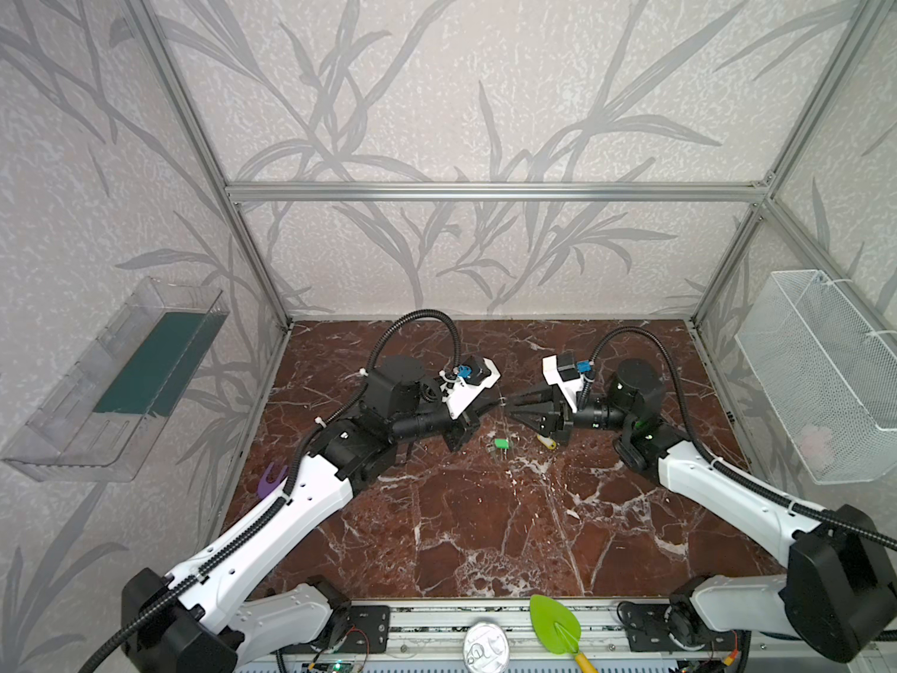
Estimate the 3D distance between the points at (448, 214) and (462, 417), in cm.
59.6
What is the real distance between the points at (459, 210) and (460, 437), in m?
0.612
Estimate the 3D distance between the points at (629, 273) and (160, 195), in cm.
106.7
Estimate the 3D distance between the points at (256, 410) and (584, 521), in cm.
82.5
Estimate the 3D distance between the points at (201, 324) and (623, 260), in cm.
96.9
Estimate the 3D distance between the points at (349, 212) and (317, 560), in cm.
75.1
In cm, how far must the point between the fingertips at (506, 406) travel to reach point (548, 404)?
7.3
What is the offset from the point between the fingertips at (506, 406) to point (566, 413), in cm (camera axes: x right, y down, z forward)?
8.7, 0.6, -4.4
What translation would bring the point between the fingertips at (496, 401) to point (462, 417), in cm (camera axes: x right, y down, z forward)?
-5.2, 1.3, -8.4
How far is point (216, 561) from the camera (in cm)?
41.7
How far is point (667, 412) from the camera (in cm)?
105.0
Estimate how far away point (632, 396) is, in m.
0.607
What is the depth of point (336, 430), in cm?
53.4
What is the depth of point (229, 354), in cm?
102.5
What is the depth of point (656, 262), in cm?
115.5
